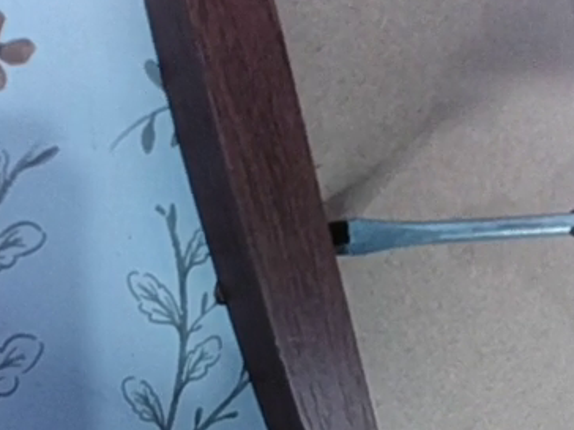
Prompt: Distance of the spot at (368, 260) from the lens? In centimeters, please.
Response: 10.2 centimeters

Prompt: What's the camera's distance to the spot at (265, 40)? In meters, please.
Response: 0.081 meters

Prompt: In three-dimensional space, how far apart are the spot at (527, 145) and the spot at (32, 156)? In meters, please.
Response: 0.116 meters

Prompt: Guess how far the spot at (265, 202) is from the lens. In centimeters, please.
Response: 8.2 centimeters

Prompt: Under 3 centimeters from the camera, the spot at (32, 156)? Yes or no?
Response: no

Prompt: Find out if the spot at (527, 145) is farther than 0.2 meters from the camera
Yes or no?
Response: no

